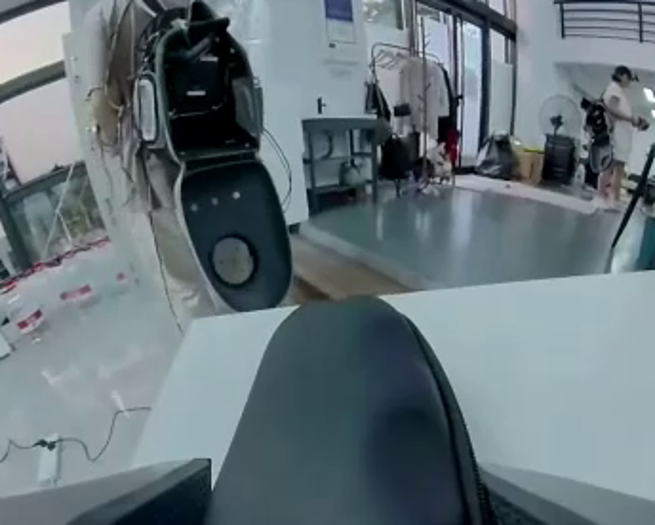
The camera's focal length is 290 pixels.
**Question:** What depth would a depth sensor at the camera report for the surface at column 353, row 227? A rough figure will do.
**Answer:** 7 ft

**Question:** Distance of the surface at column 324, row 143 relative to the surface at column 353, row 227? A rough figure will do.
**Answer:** 3 ft

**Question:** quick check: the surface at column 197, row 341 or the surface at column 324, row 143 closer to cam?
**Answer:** the surface at column 197, row 341

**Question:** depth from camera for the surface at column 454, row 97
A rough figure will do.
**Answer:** 10 ft

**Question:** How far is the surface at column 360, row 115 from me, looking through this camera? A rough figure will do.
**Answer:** 9 ft

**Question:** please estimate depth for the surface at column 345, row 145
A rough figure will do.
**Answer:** 9 ft

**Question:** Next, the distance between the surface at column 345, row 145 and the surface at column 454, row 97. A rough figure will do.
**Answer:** 5 ft

